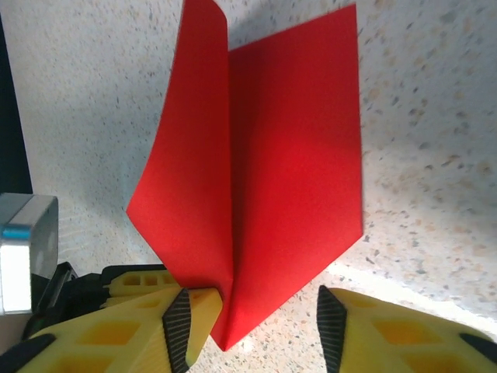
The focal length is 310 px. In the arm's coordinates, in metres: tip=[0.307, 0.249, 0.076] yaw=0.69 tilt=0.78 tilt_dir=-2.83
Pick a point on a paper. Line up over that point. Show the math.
Paper: pixel (264, 170)
Going straight down, the gripper lands at: (349, 242)
Offset right in the image ≈ -0.048 m
Offset up in the image ≈ 0.030 m
Image right, in the arm's axes = (cos(yaw), sin(yaw)) = (cos(0.69), sin(0.69)) = (0.771, 0.637)
Image up, in the arm's axes = (-sin(yaw), cos(yaw)) = (-0.637, 0.771)
Move = offset right · image right + offset up · image up = -0.048 · (0.771, 0.637) + 0.030 · (-0.637, 0.771) = (-0.056, -0.007) m
Target = tip + move = (0.307, 0.249) + (-0.056, -0.007) = (0.251, 0.242) m
Length of the move = √((-0.056)² + (-0.007)²) = 0.056 m
Lined up already (within 0.02 m)? 0.056 ≥ 0.02, so no
